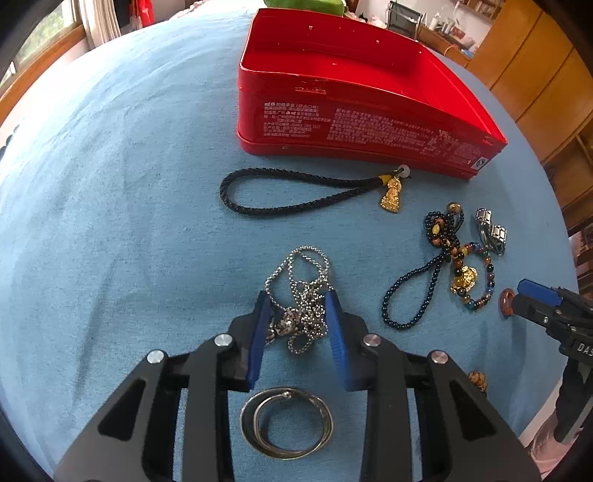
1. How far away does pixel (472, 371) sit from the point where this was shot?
Roughly 12.4 cm.
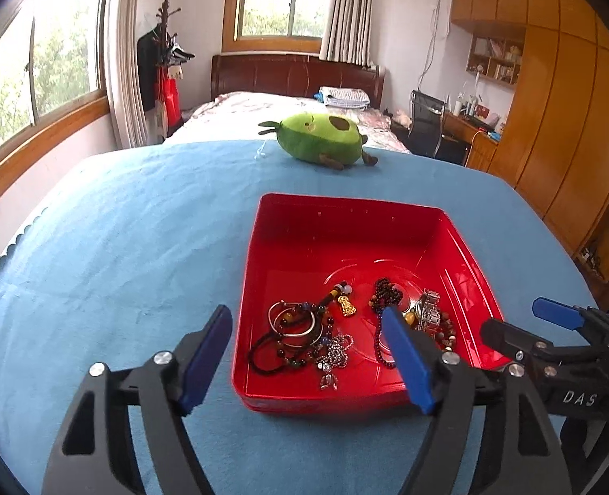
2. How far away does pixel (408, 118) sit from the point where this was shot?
Roughly 219.9 cm.
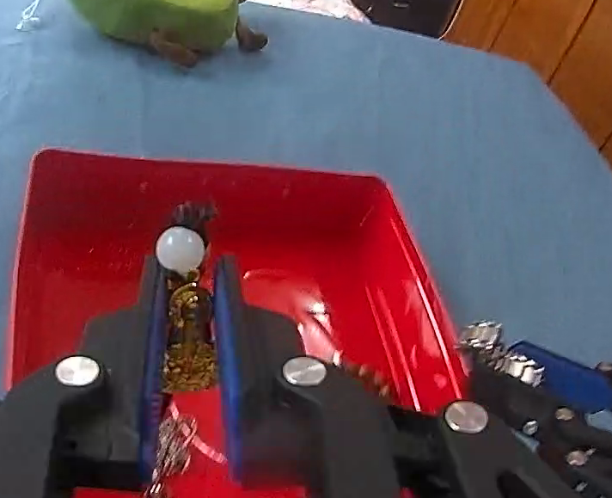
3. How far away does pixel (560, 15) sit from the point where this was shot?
Roughly 178.8 cm.
